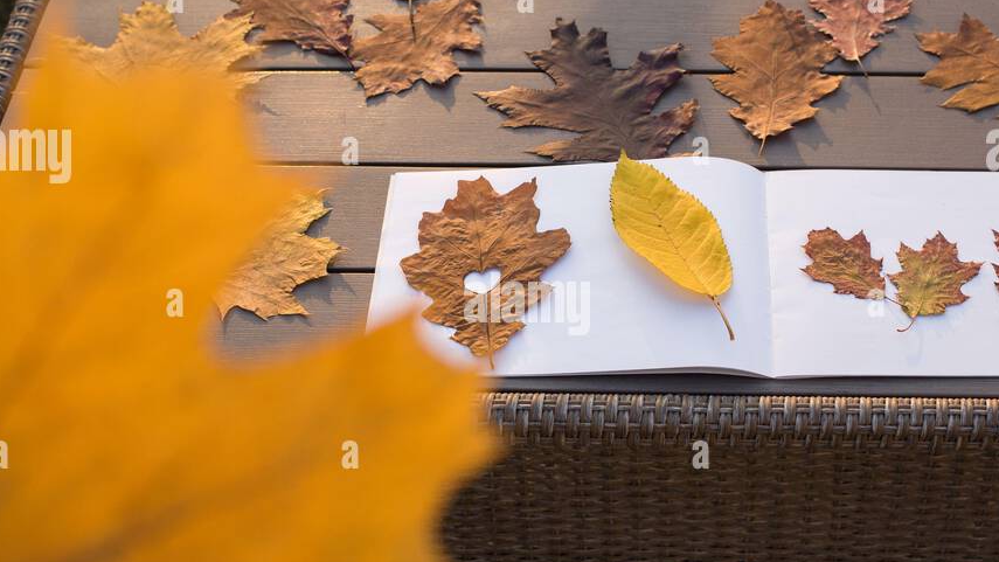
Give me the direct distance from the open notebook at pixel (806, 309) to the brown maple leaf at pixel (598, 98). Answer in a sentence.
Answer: The distance from the open notebook at pixel (806, 309) to the brown maple leaf at pixel (598, 98) is 19.2 cm.
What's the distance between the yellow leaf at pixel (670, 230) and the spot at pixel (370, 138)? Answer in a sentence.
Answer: The direct distance between the yellow leaf at pixel (670, 230) and the spot at pixel (370, 138) works out to 21.0 cm.
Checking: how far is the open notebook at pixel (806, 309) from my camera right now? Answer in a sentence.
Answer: The open notebook at pixel (806, 309) has a depth from the camera of 91.0 cm.
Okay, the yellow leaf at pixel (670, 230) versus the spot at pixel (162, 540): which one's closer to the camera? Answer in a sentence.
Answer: Comparing how far the yellow leaf at pixel (670, 230) and the spot at pixel (162, 540) are from the camera, the nearer is the spot at pixel (162, 540).
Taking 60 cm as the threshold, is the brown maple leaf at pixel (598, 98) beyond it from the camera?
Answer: yes
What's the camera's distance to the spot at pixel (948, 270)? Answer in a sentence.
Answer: Seen from the camera, the spot at pixel (948, 270) lies at a depth of 91.7 cm.
